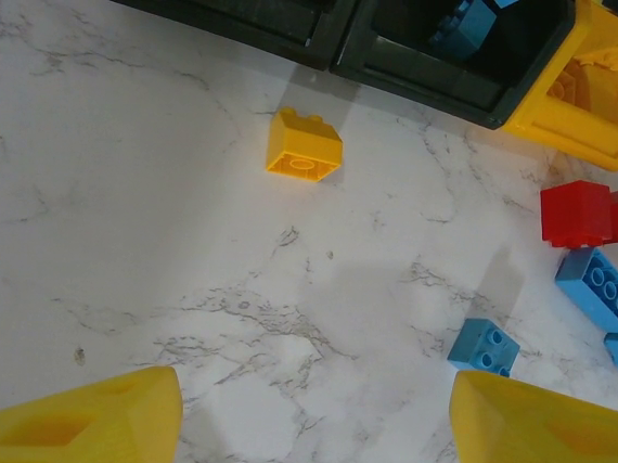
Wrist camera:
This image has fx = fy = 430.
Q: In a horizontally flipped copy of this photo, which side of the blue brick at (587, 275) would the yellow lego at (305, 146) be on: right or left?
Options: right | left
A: right
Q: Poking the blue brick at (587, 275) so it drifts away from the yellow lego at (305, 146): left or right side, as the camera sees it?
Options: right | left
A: left
